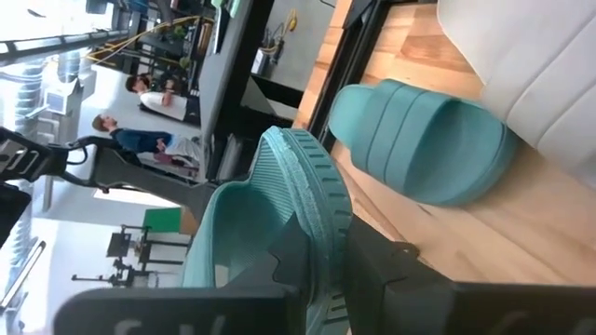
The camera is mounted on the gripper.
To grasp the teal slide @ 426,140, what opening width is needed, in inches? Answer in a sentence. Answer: It measures about 3.7 inches.
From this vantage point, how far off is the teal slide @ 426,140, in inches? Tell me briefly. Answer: 10.2 inches.
